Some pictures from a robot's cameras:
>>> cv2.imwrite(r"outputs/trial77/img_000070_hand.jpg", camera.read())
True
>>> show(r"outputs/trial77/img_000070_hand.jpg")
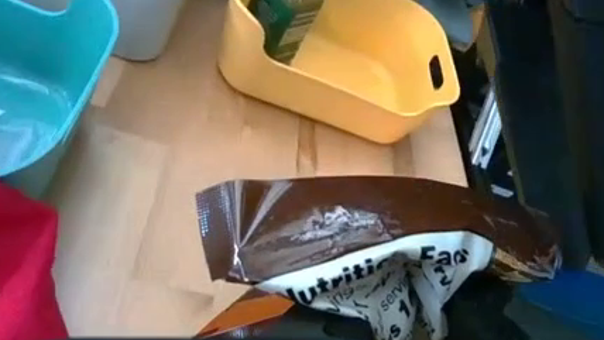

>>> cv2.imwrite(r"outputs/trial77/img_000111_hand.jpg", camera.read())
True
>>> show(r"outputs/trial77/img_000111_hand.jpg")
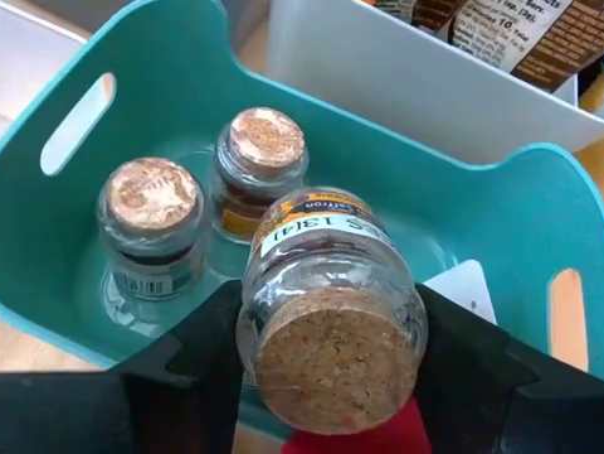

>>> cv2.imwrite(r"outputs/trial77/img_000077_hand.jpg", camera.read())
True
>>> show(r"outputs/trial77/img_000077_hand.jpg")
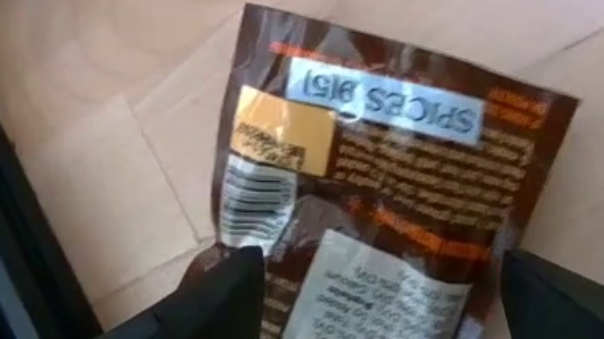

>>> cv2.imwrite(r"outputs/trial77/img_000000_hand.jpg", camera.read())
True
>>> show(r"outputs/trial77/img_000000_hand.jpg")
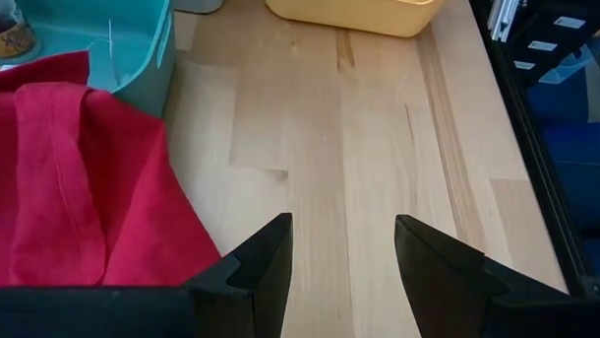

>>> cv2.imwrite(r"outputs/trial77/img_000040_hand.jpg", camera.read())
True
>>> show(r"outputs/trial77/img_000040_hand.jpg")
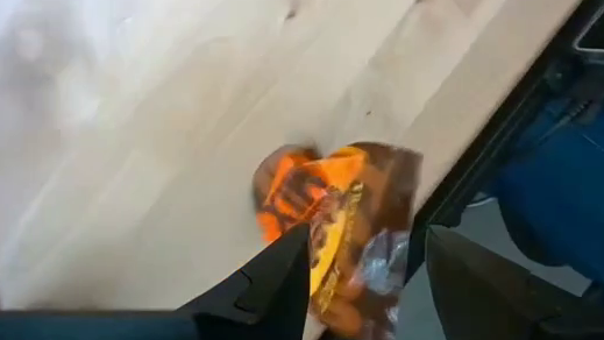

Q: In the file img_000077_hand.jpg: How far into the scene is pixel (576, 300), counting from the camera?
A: 7.7 cm
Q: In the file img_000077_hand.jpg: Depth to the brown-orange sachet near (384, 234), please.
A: 11.4 cm
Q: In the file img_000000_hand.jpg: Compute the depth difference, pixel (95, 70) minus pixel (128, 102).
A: 7.4 cm
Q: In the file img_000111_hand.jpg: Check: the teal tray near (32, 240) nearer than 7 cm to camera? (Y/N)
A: N
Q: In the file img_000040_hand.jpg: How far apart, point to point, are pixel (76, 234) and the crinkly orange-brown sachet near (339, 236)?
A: 14.6 cm
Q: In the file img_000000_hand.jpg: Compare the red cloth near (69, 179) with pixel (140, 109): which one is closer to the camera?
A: the red cloth near (69, 179)
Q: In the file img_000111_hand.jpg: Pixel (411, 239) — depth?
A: 23.2 cm
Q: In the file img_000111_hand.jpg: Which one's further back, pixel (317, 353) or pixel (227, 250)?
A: pixel (227, 250)
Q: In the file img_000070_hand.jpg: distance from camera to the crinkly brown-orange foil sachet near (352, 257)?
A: 7.1 cm
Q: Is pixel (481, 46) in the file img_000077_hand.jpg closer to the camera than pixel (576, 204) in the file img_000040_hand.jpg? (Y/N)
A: Y
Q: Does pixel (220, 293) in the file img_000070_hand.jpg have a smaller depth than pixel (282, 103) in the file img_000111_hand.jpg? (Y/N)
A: N
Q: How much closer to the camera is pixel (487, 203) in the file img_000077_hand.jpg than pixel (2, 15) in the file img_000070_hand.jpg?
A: 17.1 cm
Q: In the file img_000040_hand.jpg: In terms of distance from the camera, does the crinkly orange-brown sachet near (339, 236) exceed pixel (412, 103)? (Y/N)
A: N
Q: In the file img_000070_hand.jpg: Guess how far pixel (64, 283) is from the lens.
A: 24.7 cm
